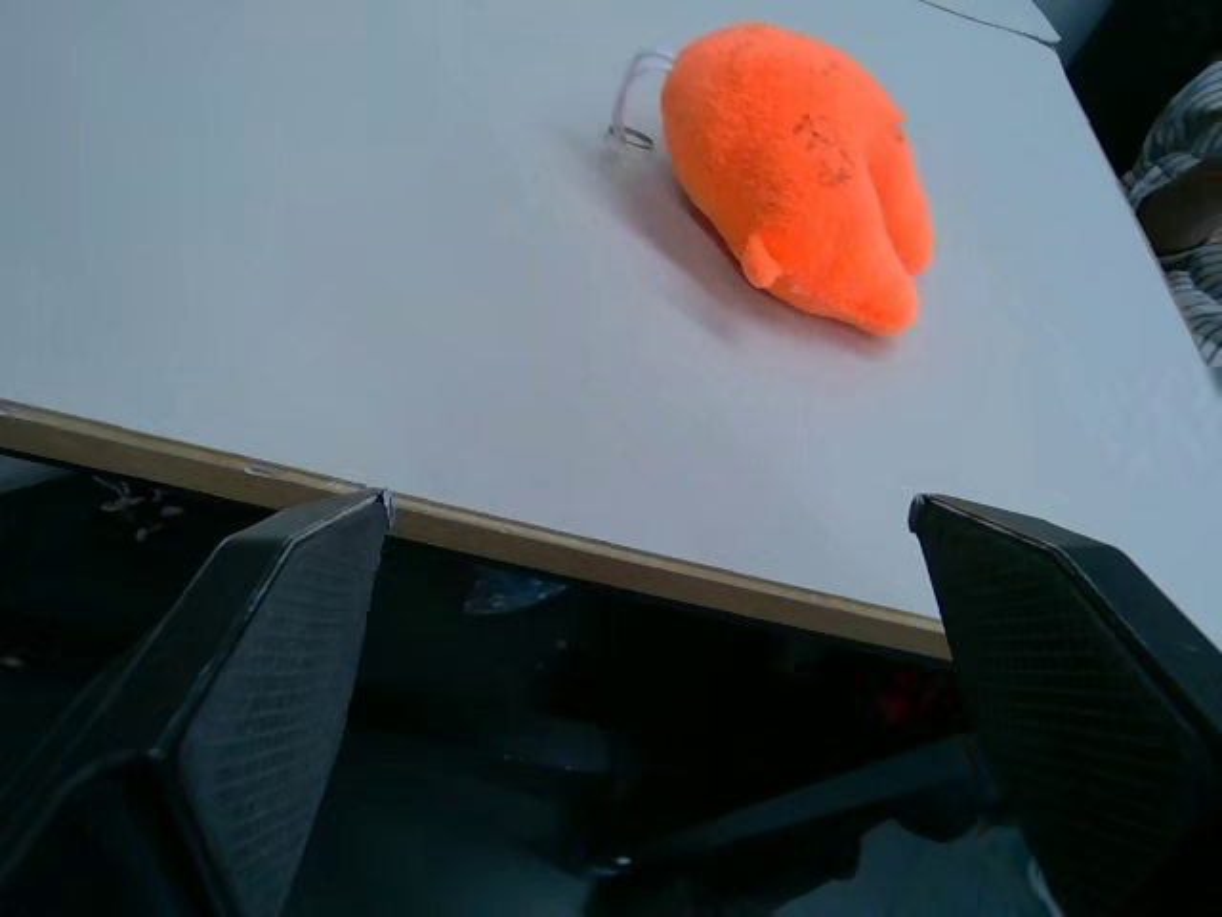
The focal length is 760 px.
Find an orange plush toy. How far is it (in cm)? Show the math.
Position in the image: (787, 142)
Opposite edges: (691, 44), (918, 298)
Apparent span = √((918 - 691)² + (298 - 44)²) = 341 px
True span ≈ 10.9 cm
Depth = focal length · true span / apparent span = 760 · 10.9 / 341 = 24.3 cm
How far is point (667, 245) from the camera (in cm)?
25.8
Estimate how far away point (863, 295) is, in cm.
23.7
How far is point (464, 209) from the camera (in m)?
0.244
